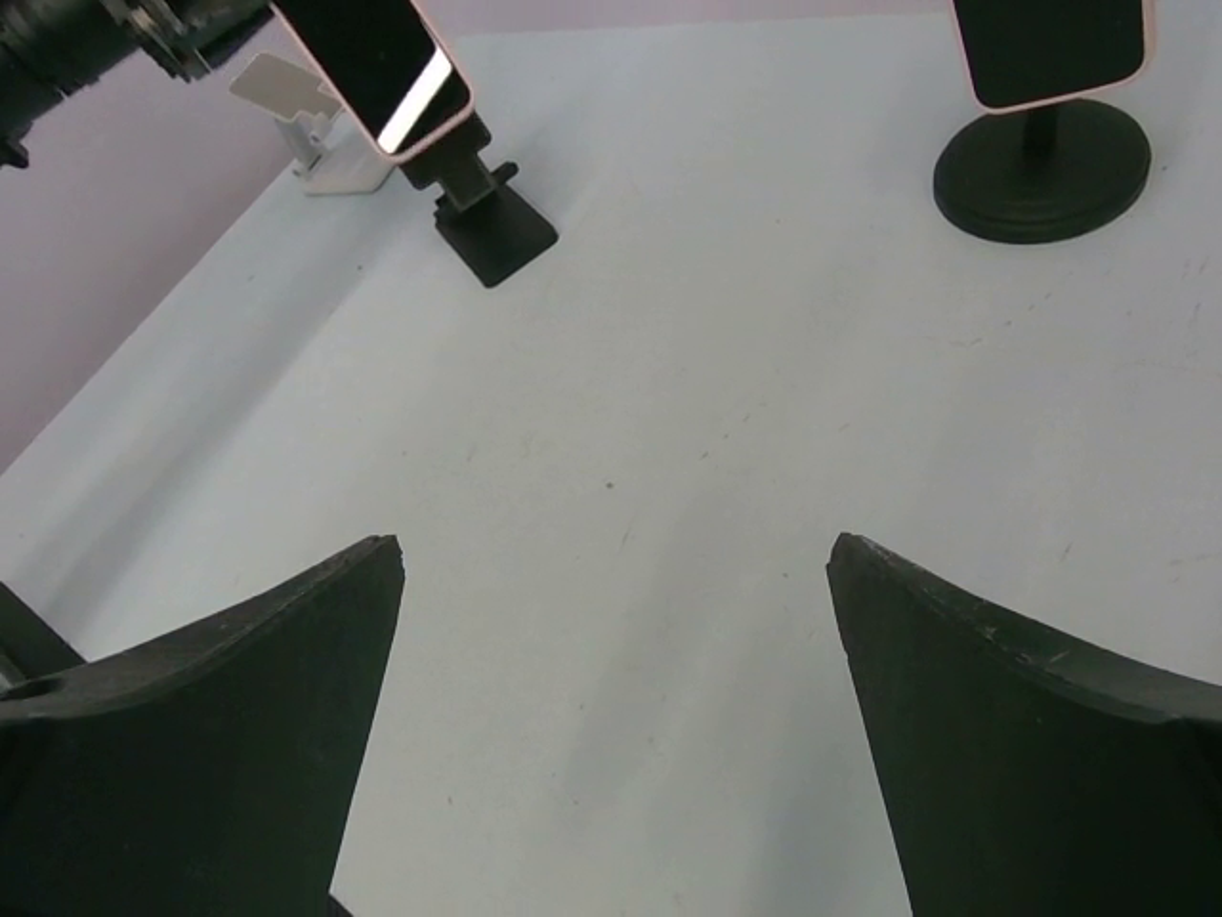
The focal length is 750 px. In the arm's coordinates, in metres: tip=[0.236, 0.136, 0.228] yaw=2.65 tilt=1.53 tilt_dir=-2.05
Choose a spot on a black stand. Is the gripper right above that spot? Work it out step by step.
Black stand: at (1051, 172)
Where the gripper would land: (792, 790)
Error right in the image ~ 0.194 m
Error up in the image ~ 0.303 m
Image right, in the arm's axes = (cos(yaw), sin(yaw)) = (cos(2.65), sin(2.65)) = (-0.882, 0.472)
Image up, in the arm's axes = (-sin(yaw), cos(yaw)) = (-0.472, -0.882)
Move = error right * image right + error up * image up = 0.194 * (-0.882, 0.472) + 0.303 * (-0.472, -0.882) = (-0.314, -0.176) m
Goal = tip + move = (0.236, 0.136) + (-0.314, -0.176) = (-0.078, -0.040) m
Distance to move = sqrt((-0.314)**2 + (-0.176)**2) = 0.360 m
Lined up (within 0.02 m)? 0.360 >= 0.02, so no
